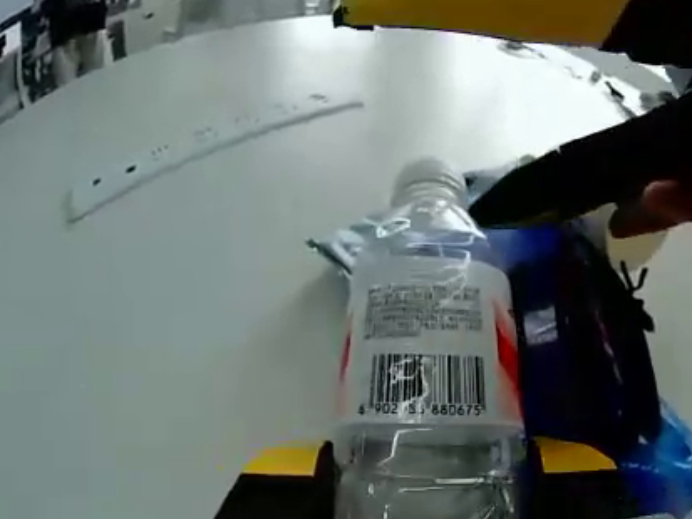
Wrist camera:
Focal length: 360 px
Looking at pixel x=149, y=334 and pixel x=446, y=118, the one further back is pixel x=446, y=118.
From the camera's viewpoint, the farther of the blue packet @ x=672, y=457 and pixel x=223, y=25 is pixel x=223, y=25.
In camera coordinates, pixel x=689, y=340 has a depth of 0.158 m.
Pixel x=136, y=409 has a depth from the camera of 0.126 m.
